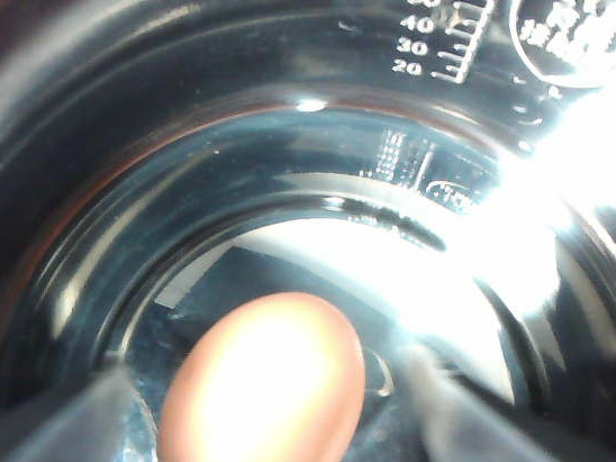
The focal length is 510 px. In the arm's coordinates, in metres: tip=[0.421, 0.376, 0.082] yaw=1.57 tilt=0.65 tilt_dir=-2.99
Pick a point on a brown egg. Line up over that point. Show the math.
Brown egg: pixel (263, 405)
Where the gripper would land: (273, 366)
Offset right in the image ≈ 0.001 m
Offset up in the image ≈ -0.011 m
Image right, in the arm's axes = (cos(yaw), sin(yaw)) = (cos(1.57), sin(1.57)) = (0.001, 1.000)
Image up, in the arm's axes = (-sin(yaw), cos(yaw)) = (-1.000, 0.001)
Move = offset right · image right + offset up · image up = 0.001 · (0.001, 1.000) + (-0.011) · (-1.000, 0.001) = (0.011, 0.001) m
Target = tip + move = (0.421, 0.376) + (0.011, 0.001) = (0.432, 0.377) m
Distance to move = √(0.011² + 0.001²) = 0.011 m
Lined up before moving (within 0.02 m)? 0.011 < 0.02, so yes
